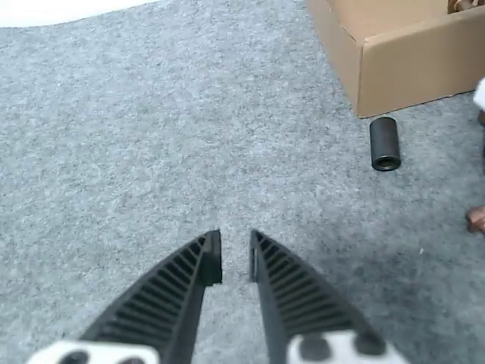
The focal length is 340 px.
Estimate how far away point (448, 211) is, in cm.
21.1
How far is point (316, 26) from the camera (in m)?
0.325
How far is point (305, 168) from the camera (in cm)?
25.2
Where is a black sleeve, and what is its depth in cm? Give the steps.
Position in the image: (384, 143)
Opposite edges: (383, 117), (386, 170)
Apparent size = sqrt((386 - 383)^2 + (170 - 117)^2) = 53 px
True size: about 3.8 cm
Distance = focal length * true size / apparent size = 340 * 3.8 / 53 = 24.4 cm
